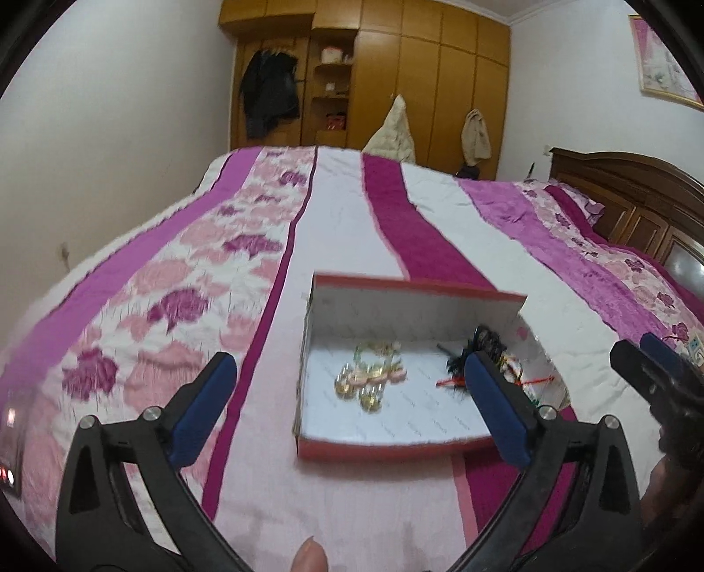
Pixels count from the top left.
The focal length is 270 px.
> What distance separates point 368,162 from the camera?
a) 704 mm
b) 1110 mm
b) 1110 mm
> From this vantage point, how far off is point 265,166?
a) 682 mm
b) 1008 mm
b) 1008 mm
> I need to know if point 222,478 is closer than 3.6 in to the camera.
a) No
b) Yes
a) No
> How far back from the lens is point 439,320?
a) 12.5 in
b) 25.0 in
a) 12.5 in
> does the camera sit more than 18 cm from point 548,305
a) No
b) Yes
b) Yes
